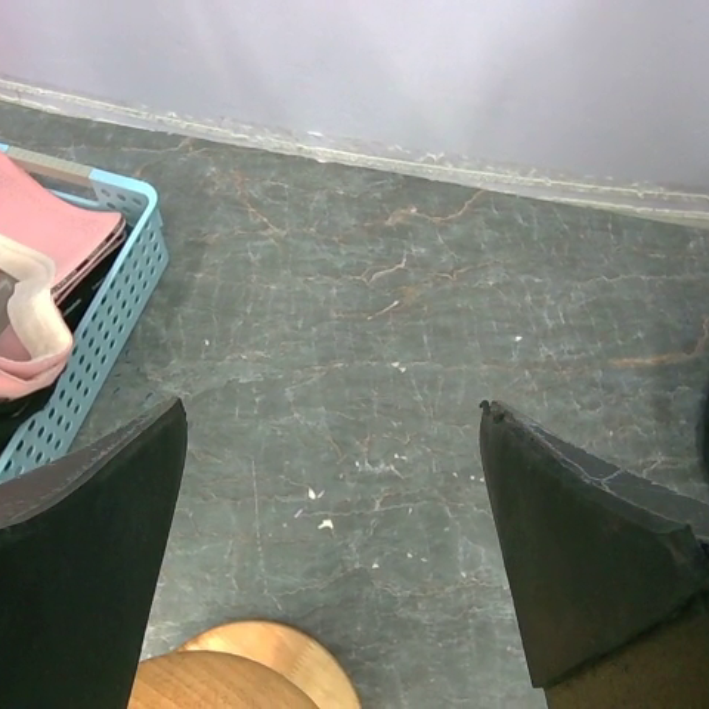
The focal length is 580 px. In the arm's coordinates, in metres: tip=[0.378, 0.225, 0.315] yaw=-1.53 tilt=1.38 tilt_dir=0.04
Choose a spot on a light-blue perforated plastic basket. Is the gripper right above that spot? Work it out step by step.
Light-blue perforated plastic basket: at (40, 442)
Going straight down, the gripper lands at: (332, 578)
Gap right in the picture ~ -0.205 m
Gap up in the picture ~ 0.081 m
Picture right, in the arm's axes = (cos(yaw), sin(yaw)) = (cos(-1.53), sin(-1.53)) = (0.041, -0.999)
Picture up, in the arm's axes = (-sin(yaw), cos(yaw)) = (0.999, 0.041)
Move = gap right * picture right + gap up * picture up = -0.205 * (0.041, -0.999) + 0.081 * (0.999, 0.041) = (0.073, 0.208) m
Target = tip + move = (0.378, 0.225) + (0.073, 0.208) = (0.451, 0.433) m
Distance to move = sqrt(0.073**2 + 0.208**2) = 0.220 m
Lined up (within 0.02 m)? 0.220 >= 0.02, so no
